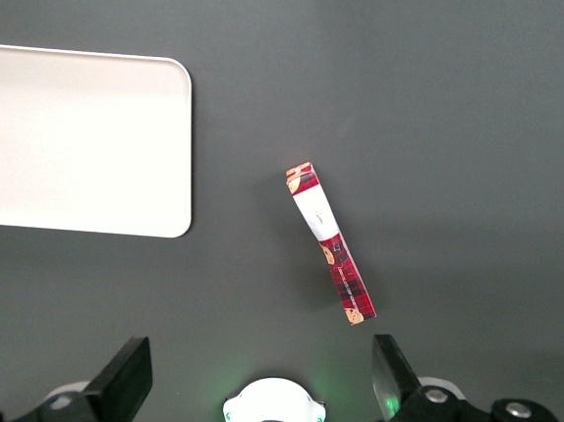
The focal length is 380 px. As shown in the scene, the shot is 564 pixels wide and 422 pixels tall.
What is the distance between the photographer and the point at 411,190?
0.58m

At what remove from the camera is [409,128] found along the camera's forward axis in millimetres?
556

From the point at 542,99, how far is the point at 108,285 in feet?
2.39

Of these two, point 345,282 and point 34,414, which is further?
point 345,282

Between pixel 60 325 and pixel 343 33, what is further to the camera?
pixel 60 325

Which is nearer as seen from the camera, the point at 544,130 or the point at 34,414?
the point at 34,414

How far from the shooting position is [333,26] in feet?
1.73

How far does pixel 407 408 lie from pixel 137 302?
62.5 centimetres

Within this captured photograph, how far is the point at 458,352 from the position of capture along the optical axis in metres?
0.65

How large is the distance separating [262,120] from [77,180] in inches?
12.01

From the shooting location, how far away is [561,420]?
0.67m

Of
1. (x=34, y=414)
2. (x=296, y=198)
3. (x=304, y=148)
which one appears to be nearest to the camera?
(x=34, y=414)

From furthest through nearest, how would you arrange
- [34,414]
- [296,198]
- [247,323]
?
[247,323], [296,198], [34,414]

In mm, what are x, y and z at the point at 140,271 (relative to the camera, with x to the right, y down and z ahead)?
(-235, 100, 631)

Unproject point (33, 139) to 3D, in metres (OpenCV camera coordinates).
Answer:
(-0.377, -0.108, 0.582)

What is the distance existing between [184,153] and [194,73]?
0.383ft

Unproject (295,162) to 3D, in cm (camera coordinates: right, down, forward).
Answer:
(2.0, -7.3, 57.6)

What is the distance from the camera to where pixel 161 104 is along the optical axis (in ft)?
1.84

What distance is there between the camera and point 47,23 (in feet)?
1.75

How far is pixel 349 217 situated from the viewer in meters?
0.60

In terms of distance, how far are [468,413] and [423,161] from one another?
1.677 ft

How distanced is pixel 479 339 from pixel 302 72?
1.726 feet

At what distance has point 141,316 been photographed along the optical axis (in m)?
0.65
